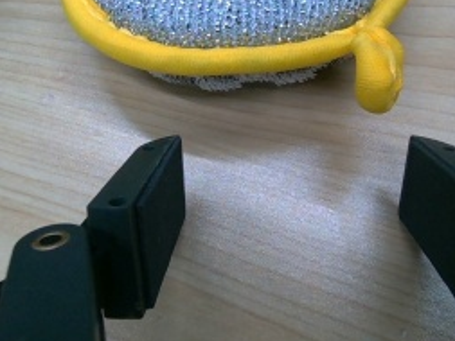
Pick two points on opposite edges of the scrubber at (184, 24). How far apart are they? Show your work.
True size ≈ 9.1 cm
Edges: (72, 24), (391, 24)
Size in the image = 391 - 72 = 319 px
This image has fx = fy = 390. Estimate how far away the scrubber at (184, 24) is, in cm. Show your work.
Depth = focal length · true size / size in the image = 390 · 9.1 / 319 = 11.1 cm
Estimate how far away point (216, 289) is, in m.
0.10
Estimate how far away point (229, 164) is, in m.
0.12
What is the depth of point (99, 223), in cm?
6.4
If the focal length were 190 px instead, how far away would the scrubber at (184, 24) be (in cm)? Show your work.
Depth = focal length · true size / size in the image = 190 · 9.1 / 319 = 5.4 cm
